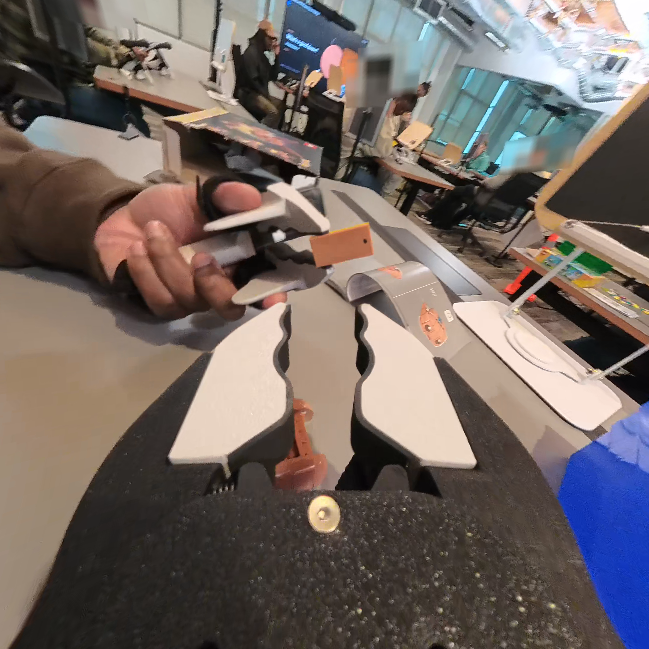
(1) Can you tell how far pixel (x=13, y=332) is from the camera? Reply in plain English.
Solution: 195mm, roughly.
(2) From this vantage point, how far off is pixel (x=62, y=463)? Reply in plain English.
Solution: That's 151mm.
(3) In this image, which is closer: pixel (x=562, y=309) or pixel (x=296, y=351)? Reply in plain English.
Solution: The nearer one is pixel (x=296, y=351).
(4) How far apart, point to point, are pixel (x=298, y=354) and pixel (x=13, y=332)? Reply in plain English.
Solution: Approximately 210mm.
